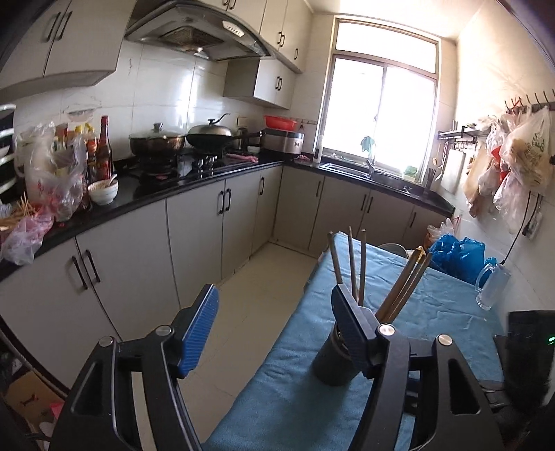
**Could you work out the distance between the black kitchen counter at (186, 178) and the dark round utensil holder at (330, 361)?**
873 mm

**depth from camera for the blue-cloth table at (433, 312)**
419 mm

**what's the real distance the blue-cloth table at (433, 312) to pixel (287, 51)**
1993 mm

